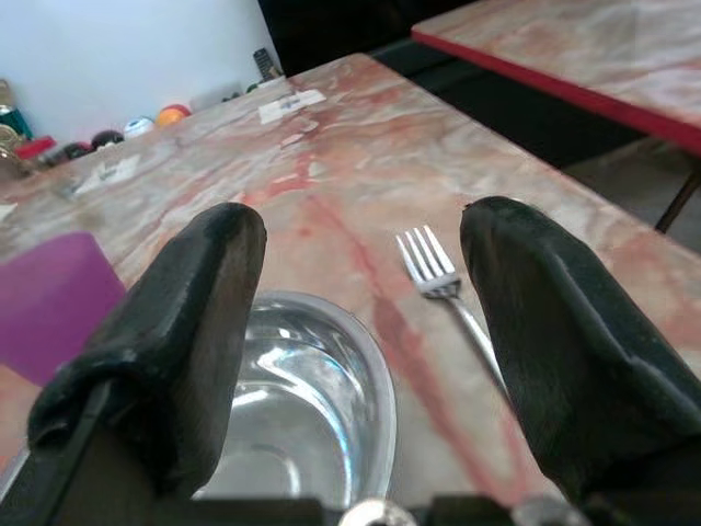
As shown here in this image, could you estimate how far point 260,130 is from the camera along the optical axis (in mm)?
636

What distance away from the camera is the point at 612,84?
36.0 centimetres

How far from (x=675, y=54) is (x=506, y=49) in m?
0.217

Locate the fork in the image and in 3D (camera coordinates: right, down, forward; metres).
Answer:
(439, 273), at (0.049, 0.009, 0.238)

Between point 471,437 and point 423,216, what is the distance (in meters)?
0.166

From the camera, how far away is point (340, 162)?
1.413 ft

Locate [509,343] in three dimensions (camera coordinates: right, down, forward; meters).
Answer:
(0.029, 0.016, 0.079)

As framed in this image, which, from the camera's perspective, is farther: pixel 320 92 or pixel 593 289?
pixel 320 92

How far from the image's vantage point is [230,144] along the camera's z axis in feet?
2.061

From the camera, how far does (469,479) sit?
0.146 m

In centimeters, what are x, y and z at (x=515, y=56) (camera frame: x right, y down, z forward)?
(19.9, -23.8, 52.1)

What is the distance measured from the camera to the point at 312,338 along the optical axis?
0.616ft

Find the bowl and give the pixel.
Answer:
(307,395)

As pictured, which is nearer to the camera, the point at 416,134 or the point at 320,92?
the point at 416,134

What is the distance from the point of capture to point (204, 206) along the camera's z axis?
0.443 meters

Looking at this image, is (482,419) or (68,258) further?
(68,258)

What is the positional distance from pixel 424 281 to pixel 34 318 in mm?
186

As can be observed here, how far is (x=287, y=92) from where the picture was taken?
83.0 centimetres

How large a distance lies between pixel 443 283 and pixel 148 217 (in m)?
0.355
